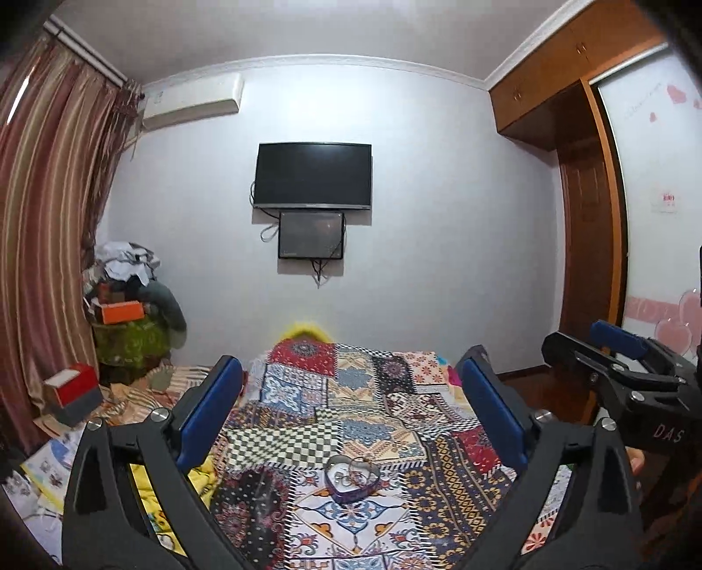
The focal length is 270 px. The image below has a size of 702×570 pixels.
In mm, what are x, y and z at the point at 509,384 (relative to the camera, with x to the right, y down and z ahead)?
(1269, 826, 1809)

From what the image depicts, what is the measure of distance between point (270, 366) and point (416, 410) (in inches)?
19.79

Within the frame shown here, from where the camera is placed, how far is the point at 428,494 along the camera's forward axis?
0.351 metres

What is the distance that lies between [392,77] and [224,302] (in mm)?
2042

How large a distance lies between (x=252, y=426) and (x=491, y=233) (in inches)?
73.48

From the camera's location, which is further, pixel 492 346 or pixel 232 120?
pixel 492 346

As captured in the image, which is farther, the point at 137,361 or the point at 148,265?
the point at 148,265

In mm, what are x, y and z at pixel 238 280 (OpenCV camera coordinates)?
(-740, -14, 1639)

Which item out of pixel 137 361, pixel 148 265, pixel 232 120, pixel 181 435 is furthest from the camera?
pixel 232 120

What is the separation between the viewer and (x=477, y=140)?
1691 millimetres

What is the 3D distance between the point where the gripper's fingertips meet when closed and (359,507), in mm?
389

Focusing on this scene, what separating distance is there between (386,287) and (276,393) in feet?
3.672

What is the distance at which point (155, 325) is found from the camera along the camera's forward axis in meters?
1.399

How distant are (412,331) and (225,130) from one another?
1936mm

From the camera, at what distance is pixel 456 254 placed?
1.744m

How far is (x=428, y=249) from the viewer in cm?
172.3

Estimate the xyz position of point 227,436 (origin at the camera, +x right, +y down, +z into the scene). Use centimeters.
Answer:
(-28.7, 35.2, 49.6)

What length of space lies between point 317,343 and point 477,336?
132.0 cm

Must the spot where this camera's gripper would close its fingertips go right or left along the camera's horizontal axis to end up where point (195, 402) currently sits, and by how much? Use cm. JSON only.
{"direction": "left", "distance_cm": 6.4}

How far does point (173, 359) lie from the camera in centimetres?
163.4

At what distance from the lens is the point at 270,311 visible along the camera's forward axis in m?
1.678

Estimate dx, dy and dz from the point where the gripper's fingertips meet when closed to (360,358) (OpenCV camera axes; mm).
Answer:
(32, 260, 896)

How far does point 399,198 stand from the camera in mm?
1678

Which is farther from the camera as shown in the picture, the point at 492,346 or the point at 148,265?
the point at 492,346

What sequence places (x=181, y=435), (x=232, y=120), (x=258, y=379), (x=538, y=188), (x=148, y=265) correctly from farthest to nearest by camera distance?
(x=538, y=188) > (x=232, y=120) > (x=148, y=265) > (x=258, y=379) > (x=181, y=435)

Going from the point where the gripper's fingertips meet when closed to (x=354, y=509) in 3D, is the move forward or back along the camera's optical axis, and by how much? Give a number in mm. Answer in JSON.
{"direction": "forward", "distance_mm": 193}

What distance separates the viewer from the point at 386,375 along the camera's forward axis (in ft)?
3.075
